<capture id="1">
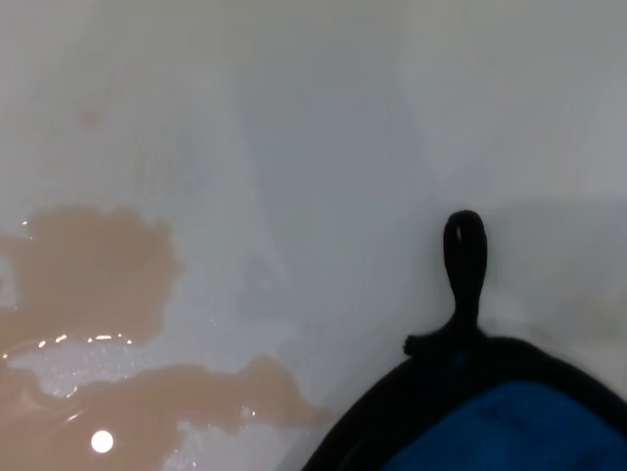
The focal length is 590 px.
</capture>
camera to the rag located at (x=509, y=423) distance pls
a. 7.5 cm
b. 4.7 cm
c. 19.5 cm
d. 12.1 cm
c.
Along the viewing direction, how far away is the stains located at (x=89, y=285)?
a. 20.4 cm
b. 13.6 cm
a.
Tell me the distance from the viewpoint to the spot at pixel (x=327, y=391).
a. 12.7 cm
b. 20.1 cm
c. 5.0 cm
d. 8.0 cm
b.
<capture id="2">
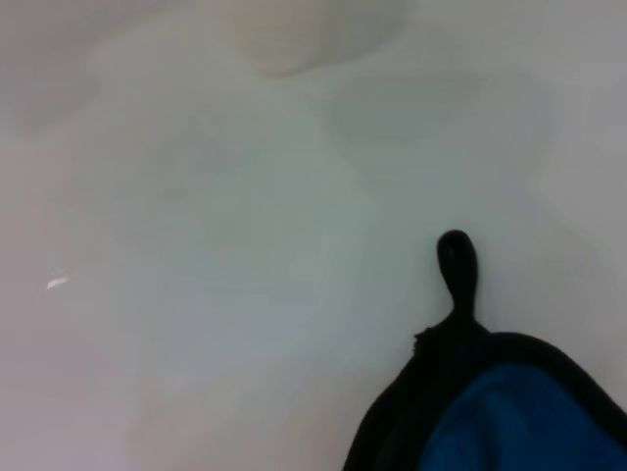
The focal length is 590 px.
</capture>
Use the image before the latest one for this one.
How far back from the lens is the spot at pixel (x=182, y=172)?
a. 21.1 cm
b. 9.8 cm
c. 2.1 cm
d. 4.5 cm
a.
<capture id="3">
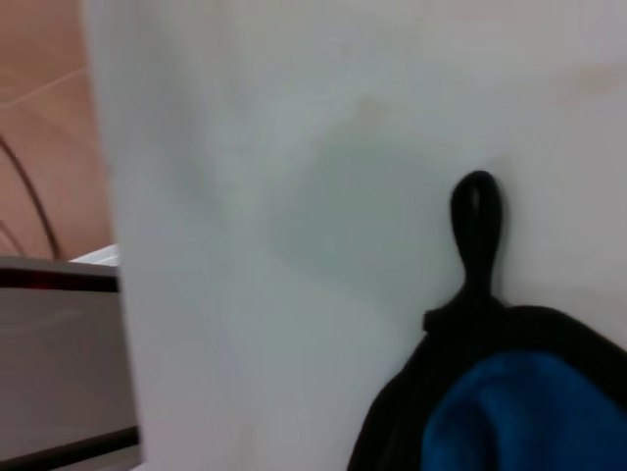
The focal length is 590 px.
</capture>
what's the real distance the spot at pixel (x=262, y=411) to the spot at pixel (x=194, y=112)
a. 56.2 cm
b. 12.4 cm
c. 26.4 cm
b.
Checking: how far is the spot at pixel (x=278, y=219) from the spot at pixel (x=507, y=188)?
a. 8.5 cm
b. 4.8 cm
a.
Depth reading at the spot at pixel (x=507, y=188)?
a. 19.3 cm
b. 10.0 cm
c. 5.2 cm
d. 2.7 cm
a.
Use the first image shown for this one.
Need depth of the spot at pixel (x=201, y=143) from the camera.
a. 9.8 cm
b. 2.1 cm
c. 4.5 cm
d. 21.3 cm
d.
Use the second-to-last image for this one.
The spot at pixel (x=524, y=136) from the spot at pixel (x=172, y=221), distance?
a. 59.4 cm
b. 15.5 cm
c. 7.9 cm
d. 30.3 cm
b.
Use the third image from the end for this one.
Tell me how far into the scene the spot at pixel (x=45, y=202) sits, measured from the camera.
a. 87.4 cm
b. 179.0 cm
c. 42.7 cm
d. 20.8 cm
d.
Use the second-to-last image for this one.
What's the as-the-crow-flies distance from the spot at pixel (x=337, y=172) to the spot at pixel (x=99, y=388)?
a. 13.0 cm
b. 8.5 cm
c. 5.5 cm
a.
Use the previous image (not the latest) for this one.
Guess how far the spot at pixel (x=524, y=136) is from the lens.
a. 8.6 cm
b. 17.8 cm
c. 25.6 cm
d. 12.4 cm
c.
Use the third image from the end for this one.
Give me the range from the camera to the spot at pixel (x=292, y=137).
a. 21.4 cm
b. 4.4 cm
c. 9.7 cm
a.
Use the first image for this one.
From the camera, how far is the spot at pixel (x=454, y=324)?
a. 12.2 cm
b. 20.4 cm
b.
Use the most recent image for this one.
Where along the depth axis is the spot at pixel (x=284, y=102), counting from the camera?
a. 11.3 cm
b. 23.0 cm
b.
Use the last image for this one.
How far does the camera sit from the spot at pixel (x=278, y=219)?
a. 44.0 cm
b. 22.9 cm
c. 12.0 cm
b.
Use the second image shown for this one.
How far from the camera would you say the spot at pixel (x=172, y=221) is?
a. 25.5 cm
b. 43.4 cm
a.
